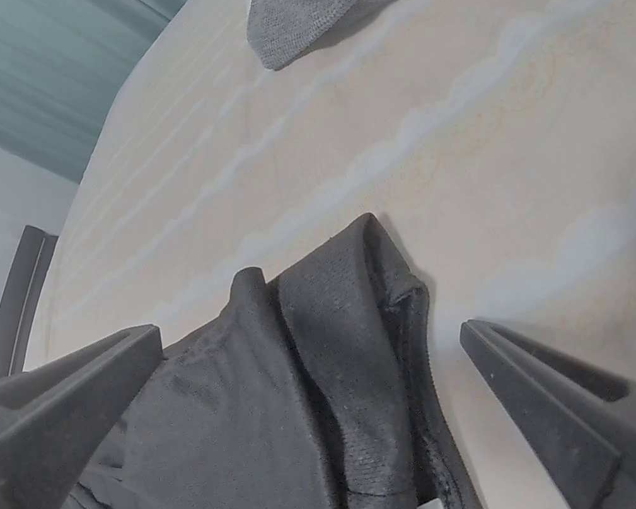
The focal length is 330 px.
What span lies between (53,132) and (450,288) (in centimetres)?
251.4

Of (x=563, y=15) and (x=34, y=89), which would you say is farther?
(x=34, y=89)

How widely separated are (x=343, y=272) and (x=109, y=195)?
20.30 inches

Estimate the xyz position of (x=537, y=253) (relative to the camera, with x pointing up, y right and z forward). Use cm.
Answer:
(-0.3, 6.9, 9.3)

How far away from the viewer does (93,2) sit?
3.317 feet

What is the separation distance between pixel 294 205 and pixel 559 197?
12.4cm

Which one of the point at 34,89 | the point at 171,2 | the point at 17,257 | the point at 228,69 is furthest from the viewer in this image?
the point at 17,257

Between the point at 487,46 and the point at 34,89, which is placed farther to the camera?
the point at 34,89

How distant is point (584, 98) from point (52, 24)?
2.02 metres

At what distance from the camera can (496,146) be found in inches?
4.23

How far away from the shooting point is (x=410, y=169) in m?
0.13

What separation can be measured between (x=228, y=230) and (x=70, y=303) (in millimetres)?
444

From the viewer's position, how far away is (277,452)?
0.13 m

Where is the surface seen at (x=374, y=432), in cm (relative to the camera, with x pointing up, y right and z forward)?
(-6.1, 1.9, 10.9)

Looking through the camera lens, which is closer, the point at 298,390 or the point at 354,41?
the point at 298,390

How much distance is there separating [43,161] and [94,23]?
132.8cm

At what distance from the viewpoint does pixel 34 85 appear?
1.34m

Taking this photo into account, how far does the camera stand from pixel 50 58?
48.04 inches

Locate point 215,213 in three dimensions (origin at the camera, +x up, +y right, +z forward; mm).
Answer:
(28, -74, 228)

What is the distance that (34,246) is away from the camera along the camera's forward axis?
1.70m

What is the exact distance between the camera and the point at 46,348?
519 mm

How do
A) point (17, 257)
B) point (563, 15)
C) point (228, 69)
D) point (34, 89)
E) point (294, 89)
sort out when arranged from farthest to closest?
point (17, 257), point (34, 89), point (228, 69), point (294, 89), point (563, 15)

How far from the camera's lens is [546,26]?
0.314 ft
